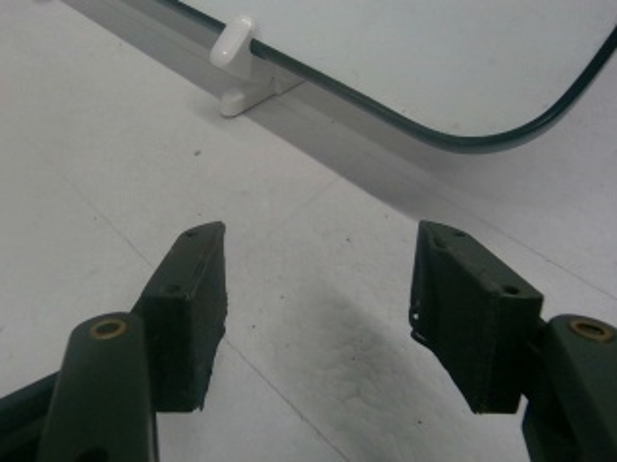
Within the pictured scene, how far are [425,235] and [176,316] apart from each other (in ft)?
0.18

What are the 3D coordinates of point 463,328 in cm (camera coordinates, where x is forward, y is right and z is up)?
(7.9, 2.8, -1.8)

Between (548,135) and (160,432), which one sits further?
(548,135)

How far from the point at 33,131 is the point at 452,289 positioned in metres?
0.18

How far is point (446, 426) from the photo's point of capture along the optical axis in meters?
0.11

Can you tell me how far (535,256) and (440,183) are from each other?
0.04m

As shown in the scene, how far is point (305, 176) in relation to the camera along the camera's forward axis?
0.540 feet

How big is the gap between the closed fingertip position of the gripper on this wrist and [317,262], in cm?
2.8

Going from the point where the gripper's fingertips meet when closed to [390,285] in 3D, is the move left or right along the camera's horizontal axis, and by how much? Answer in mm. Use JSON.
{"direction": "right", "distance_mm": 24}

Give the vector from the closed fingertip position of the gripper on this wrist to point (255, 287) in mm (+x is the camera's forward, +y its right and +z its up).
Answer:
(21, -19, -12)

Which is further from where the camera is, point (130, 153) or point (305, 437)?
point (130, 153)

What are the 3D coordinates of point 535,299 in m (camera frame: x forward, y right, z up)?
(0.070, 0.037, -0.011)

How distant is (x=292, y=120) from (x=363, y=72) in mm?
48

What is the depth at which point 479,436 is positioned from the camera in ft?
0.36

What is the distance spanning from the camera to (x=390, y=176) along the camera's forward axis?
0.546 ft

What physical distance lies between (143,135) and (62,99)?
0.05 meters

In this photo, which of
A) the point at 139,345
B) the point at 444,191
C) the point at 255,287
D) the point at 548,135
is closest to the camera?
the point at 139,345

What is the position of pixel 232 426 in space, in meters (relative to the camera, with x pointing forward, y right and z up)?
(0.108, -0.020, -0.051)

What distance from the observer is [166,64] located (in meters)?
0.21

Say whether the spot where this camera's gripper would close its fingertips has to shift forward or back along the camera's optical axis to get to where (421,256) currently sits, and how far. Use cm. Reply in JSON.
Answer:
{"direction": "back", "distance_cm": 1.7}

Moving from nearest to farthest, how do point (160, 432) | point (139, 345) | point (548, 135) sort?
1. point (139, 345)
2. point (160, 432)
3. point (548, 135)

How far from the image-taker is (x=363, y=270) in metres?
0.14

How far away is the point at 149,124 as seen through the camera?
0.18 metres

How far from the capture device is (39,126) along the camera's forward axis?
176 mm

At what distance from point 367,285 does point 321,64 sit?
8.1 centimetres

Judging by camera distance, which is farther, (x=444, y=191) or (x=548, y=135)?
(x=548, y=135)

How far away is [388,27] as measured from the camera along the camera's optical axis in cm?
14.4
